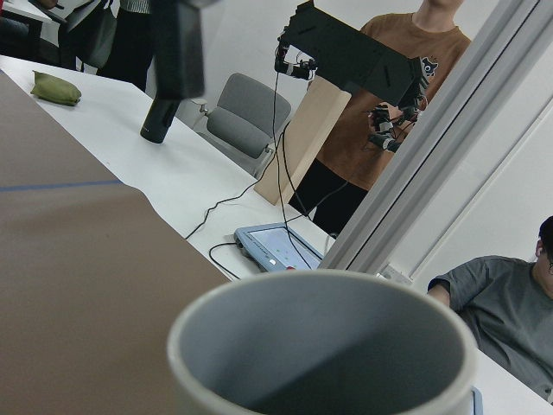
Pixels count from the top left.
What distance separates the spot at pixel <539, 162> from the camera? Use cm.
201.3
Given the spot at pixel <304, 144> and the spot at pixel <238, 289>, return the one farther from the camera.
spot at pixel <304, 144>
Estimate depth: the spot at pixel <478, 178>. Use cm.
214.0
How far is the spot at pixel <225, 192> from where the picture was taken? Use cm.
113.8
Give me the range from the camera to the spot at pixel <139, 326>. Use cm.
44.3
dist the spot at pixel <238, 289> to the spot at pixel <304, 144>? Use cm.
106.6
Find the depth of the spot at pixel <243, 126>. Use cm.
247.1
